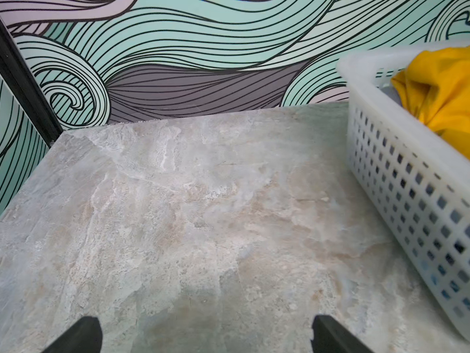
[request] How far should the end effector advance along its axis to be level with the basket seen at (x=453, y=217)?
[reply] 4.4 cm
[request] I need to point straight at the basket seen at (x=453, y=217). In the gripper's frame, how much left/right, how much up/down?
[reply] Right by 14.0 cm, up by 2.3 cm
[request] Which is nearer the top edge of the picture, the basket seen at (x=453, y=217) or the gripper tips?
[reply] The basket seen at (x=453, y=217)
